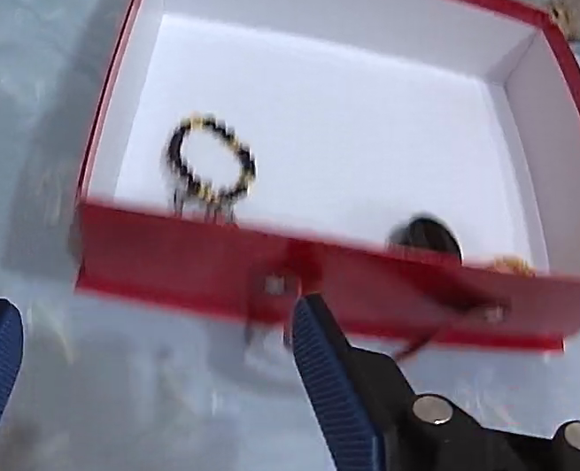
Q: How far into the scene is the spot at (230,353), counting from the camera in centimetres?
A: Depth: 28.9cm.
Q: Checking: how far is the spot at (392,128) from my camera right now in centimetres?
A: Around 40.7cm.
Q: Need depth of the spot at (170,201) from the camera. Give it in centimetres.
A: The camera is 32.5cm from the spot at (170,201).
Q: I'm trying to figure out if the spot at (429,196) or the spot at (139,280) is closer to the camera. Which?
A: Should be the spot at (139,280).
